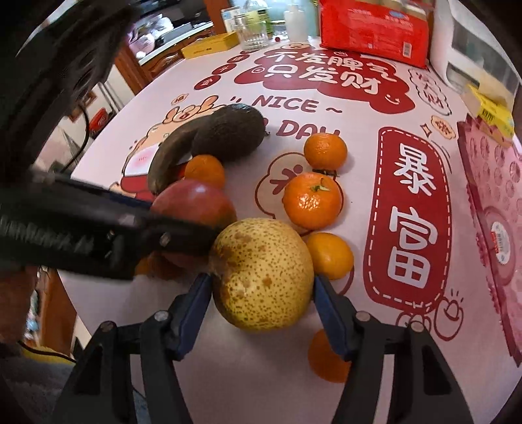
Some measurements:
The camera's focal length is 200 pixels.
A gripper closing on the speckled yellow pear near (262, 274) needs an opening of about 2.1 inches.
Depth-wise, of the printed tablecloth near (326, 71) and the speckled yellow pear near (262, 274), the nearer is the speckled yellow pear.
